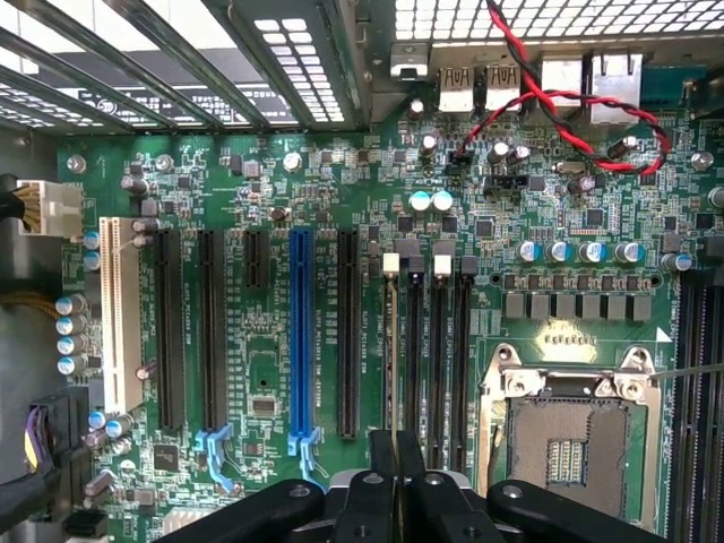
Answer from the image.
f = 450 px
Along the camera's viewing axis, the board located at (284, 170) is 20 centimeters out.
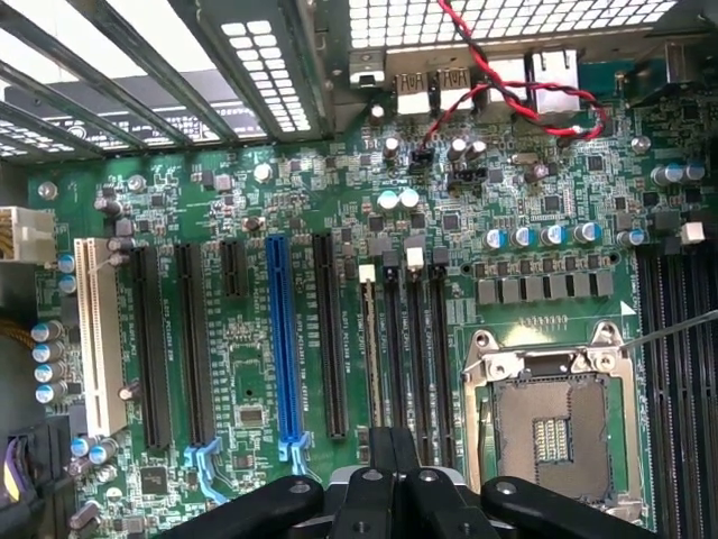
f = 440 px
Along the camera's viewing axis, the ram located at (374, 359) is 20 centimeters out.
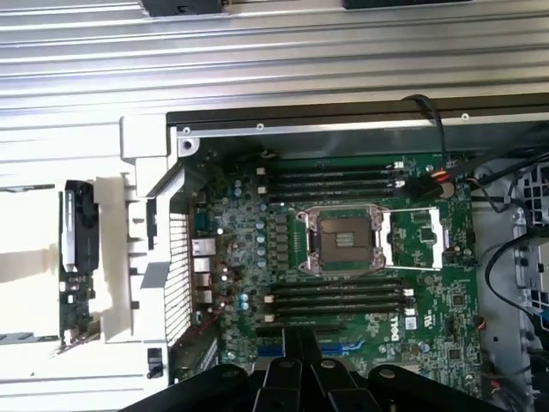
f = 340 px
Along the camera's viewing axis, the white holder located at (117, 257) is 39 centimeters out.
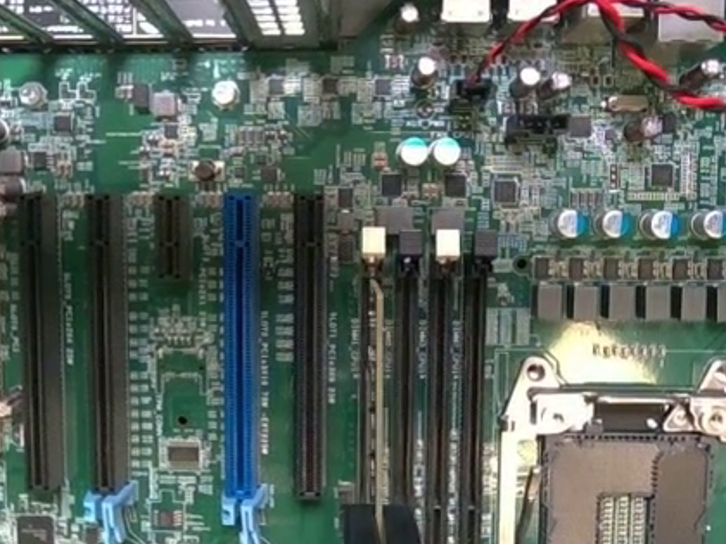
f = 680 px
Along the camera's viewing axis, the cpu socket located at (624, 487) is 21 centimeters out.
